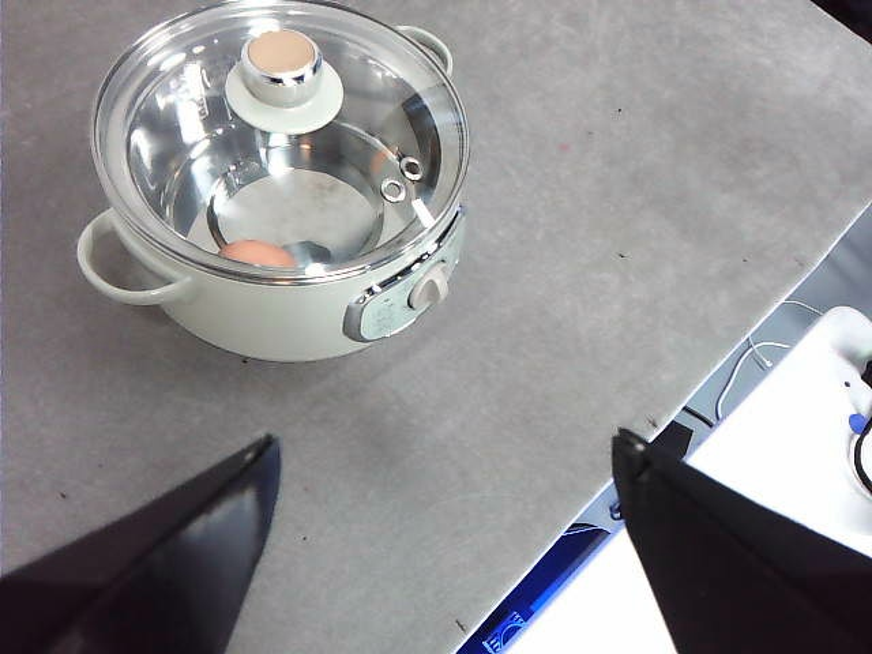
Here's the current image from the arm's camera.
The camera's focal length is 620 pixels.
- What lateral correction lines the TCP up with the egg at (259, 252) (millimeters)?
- Approximately 126 mm to the left.
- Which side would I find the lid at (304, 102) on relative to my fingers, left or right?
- Left, I think.
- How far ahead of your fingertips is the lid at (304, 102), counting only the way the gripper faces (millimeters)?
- Roughly 275 mm.
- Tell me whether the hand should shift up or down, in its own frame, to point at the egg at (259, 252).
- Move the gripper down.
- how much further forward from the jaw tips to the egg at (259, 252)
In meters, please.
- It's 0.295 m.
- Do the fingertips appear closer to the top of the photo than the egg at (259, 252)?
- No.
